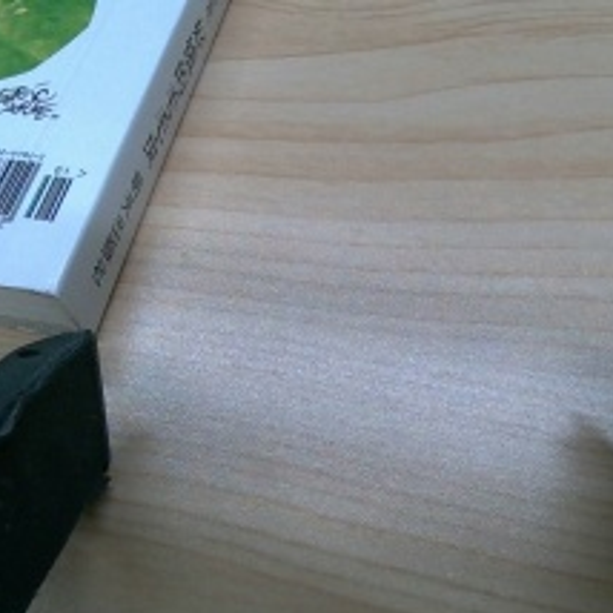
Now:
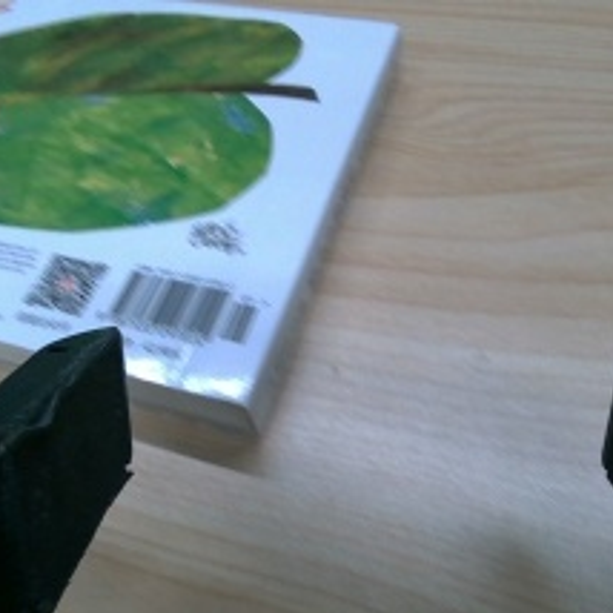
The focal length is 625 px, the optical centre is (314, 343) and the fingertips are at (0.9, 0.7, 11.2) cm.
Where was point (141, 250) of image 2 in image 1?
out of view
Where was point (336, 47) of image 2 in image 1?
out of view
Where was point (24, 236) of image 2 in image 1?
out of view
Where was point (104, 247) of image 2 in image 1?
out of view
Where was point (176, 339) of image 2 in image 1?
out of view
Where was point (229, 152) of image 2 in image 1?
[42, 3]
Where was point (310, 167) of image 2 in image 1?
[146, 15]
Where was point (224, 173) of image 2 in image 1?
[37, 28]
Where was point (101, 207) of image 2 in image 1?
out of view
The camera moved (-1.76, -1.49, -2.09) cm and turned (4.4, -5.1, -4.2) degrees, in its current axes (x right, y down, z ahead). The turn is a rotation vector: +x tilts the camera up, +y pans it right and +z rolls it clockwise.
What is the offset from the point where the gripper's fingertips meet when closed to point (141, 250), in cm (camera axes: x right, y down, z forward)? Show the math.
Match in image 1: out of view, so can't triangulate
Depth by eye ≈ 14.4 cm
Right of the camera = (x − centre x) × depth ÷ focal length = (141 − 314) × 14.4 ÷ 625 = -4.0 cm
Down from the camera = (y − centre y) × depth ÷ focal length = (250 − 343) × 14.4 ÷ 625 = -2.1 cm
Offset = (right, down, depth) − fingertips = (-4.0, -2.1, 14.4) − (0.9, 0.7, 11.2) = (-4.9, -2.8, 3.2) cm
Between the fingers? no
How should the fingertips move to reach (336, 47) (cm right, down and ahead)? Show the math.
Match in image 1: out of view, so can't triangulate
Depth by eye ≈ 18.1 cm
Right of the camera = (x − centre x) × depth ÷ focal length = (336 − 314) × 18.1 ÷ 625 = 0.6 cm
Down from the camera = (y − centre y) × depth ÷ focal length = (47 − 343) × 18.1 ÷ 625 = -8.6 cm
Offset = (right, down, depth) − fingertips = (0.6, -8.6, 18.1) − (0.9, 0.7, 11.2) = (-0.3, -9.3, 6.9) cm
Between the fingers? no
